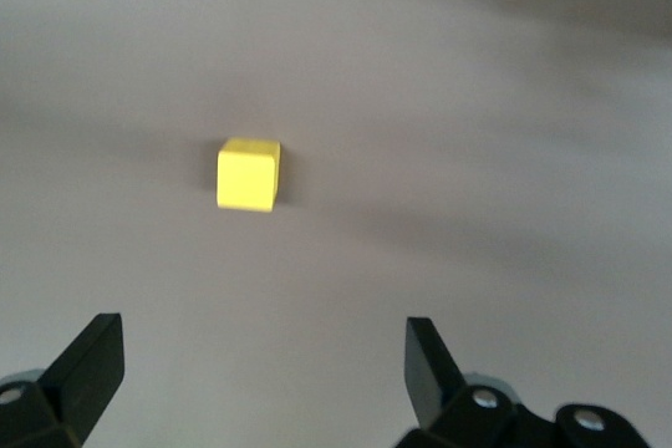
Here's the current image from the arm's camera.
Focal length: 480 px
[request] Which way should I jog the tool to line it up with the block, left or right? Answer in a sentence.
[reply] In the photo, the block is found to the left of the gripper.
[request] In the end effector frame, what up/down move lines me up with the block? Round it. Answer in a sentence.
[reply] In the gripper frame, the block's up/down displacement from the approach line is 2 cm up.
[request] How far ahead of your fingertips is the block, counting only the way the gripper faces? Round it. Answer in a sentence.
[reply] The axial distance from the jaws to the block is 25 cm.
